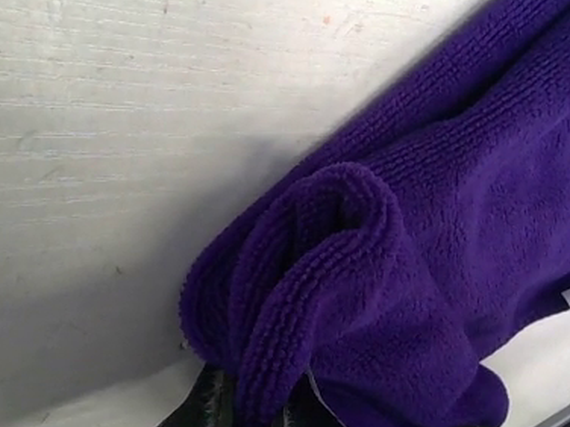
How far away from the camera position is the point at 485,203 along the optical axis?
174 mm

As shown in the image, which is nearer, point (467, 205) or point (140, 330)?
point (140, 330)

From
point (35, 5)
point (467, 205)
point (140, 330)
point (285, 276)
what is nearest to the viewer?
point (35, 5)

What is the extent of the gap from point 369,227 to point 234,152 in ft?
0.109

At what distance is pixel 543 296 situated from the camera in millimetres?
235

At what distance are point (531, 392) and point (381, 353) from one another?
10.67 inches

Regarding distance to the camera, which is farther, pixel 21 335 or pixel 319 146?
pixel 319 146

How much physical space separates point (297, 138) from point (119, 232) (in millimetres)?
46

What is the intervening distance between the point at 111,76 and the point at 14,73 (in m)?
0.016

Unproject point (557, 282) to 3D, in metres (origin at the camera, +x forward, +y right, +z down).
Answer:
(0.233, 0.109, 0.028)

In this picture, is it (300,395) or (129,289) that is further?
(129,289)

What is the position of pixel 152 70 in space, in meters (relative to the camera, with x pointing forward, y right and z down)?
(0.108, -0.024, -0.025)

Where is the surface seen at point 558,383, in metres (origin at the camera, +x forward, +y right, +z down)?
(0.411, 0.197, 0.123)

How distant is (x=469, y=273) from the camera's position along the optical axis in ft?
0.592

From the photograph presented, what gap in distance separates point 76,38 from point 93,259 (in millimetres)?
44

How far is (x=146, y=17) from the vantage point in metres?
0.103

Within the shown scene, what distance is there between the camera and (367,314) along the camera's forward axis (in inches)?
5.09

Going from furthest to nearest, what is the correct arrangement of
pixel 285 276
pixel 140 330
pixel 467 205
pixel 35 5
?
pixel 467 205 > pixel 140 330 > pixel 285 276 > pixel 35 5

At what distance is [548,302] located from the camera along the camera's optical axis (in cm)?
24.0

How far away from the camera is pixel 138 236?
12.4cm

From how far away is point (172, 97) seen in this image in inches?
4.47

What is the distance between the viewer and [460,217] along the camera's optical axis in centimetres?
16.1

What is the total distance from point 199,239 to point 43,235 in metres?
0.035
